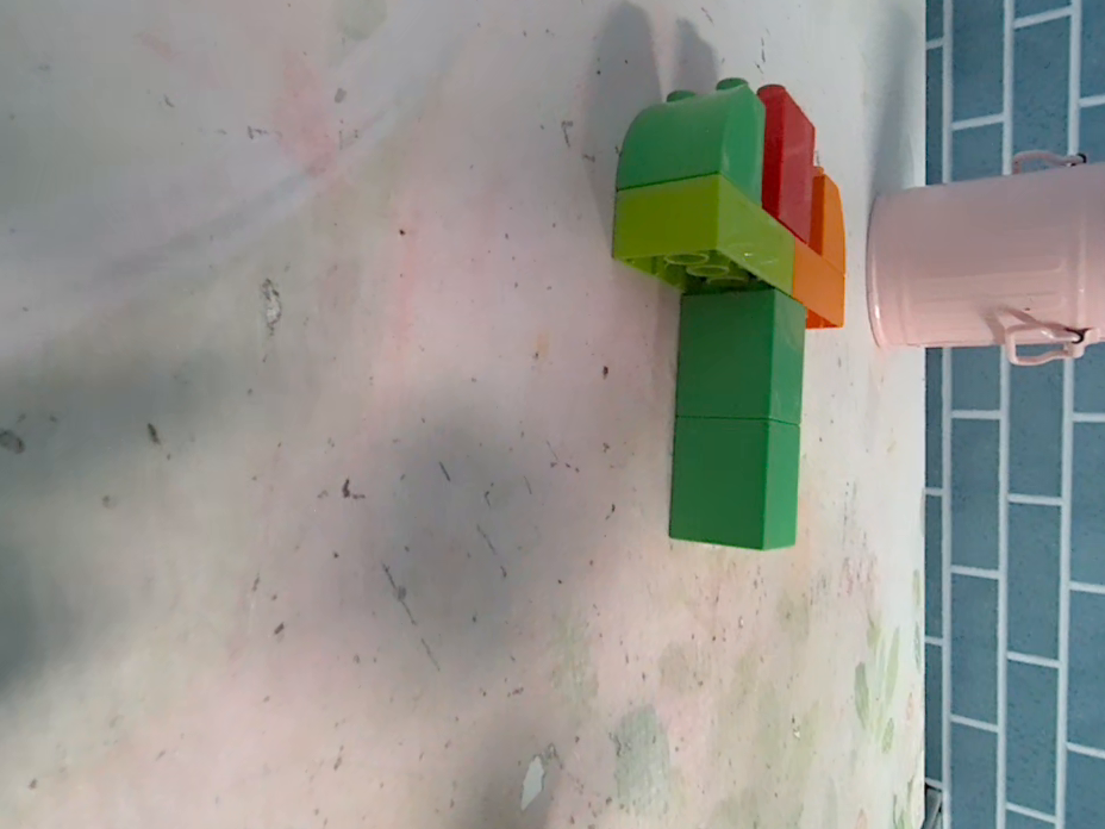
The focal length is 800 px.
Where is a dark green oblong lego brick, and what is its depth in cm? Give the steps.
Location: (698, 135)
Opposite edges: (626, 131), (763, 143)
Size in pixels = √((763 − 626)² + (143 − 131)²) = 138 px
Real size ≈ 4.0 cm
Depth = focal length × real size / size in pixels = 800 × 4.0 / 138 = 23.2 cm
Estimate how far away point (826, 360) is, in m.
0.413
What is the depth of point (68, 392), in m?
0.115
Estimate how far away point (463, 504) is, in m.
0.185
